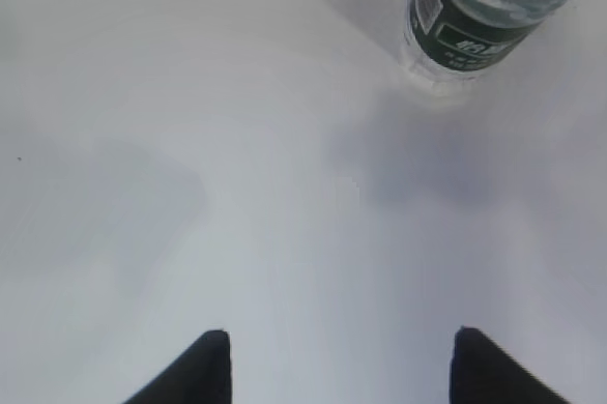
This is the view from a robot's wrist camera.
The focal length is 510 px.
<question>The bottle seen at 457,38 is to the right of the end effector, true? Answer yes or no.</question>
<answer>Yes.</answer>
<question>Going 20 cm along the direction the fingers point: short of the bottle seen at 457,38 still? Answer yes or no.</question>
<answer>No.</answer>
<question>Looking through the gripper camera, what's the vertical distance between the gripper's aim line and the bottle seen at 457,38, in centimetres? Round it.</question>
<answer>The vertical component of the bottle seen at 457,38's offset from the gripper axis, in the wrist image, is 7 cm up.</answer>
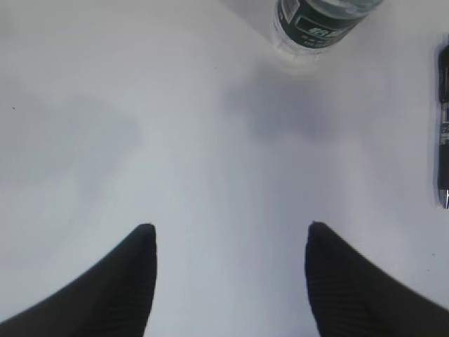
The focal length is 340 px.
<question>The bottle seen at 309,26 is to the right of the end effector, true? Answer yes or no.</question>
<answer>Yes.</answer>
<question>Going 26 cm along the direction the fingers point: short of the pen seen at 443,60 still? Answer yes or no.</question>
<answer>No.</answer>
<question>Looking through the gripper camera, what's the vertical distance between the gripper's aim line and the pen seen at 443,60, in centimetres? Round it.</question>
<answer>The vertical component of the pen seen at 443,60's offset from the gripper axis, in the wrist image, is 5 cm up.</answer>
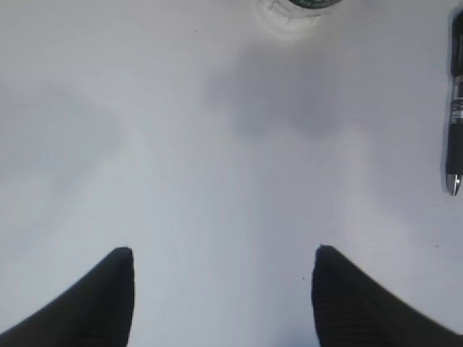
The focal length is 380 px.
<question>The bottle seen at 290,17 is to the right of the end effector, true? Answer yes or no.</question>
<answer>Yes.</answer>
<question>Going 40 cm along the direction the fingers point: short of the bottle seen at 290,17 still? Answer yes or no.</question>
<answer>No.</answer>
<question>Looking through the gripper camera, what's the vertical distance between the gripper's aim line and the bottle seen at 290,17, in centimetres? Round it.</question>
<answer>The vertical component of the bottle seen at 290,17's offset from the gripper axis, in the wrist image, is 8 cm up.</answer>
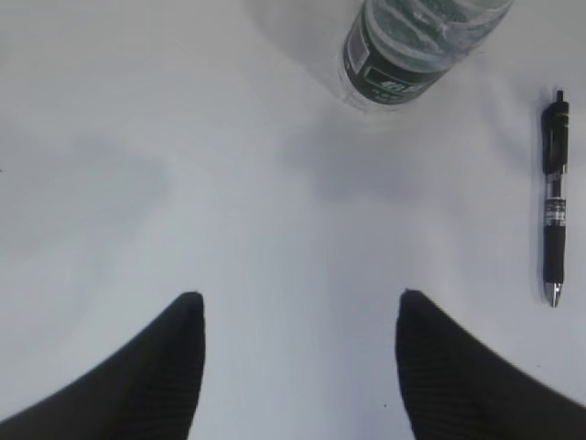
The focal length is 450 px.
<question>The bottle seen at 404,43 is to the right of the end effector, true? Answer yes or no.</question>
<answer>Yes.</answer>
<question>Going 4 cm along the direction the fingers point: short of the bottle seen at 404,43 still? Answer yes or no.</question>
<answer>Yes.</answer>
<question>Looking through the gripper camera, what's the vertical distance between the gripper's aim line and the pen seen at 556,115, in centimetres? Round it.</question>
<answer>The vertical component of the pen seen at 556,115's offset from the gripper axis, in the wrist image, is 2 cm up.</answer>
